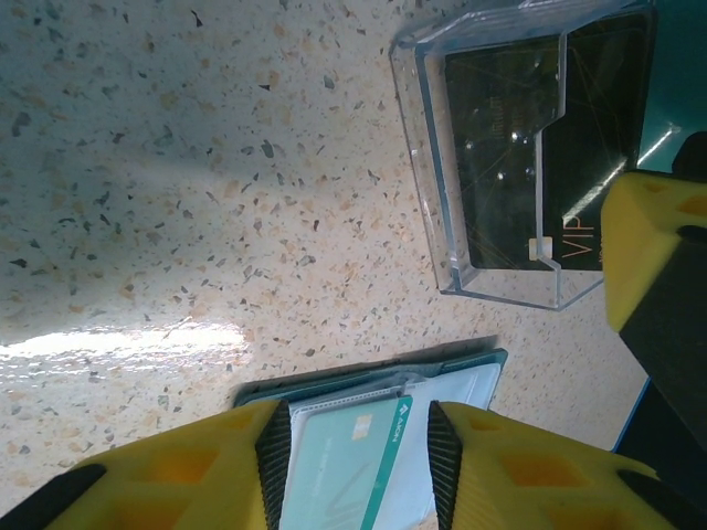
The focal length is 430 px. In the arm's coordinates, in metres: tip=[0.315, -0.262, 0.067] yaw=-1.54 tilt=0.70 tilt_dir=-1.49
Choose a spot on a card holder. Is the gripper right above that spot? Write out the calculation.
Card holder: pixel (468, 388)
Spot straight below the gripper: (243, 315)
Offset right in the image ≈ 0.109 m
Offset up in the image ≈ -0.080 m
Image right, in the arm's axes = (cos(yaw), sin(yaw)) = (cos(-1.54), sin(-1.54)) = (0.031, -1.000)
Image up, in the arm's axes = (-sin(yaw), cos(yaw)) = (1.000, 0.031)
Move = offset right * image right + offset up * image up = 0.109 * (0.031, -1.000) + (-0.080) * (1.000, 0.031) = (-0.077, -0.111) m
New position = tip + move = (0.315, -0.262) + (-0.077, -0.111) = (0.238, -0.373) m
Distance to move = sqrt((-0.077)^2 + (-0.111)^2) = 0.135 m
Lined up (within 0.02 m)? 0.135 >= 0.02, so no
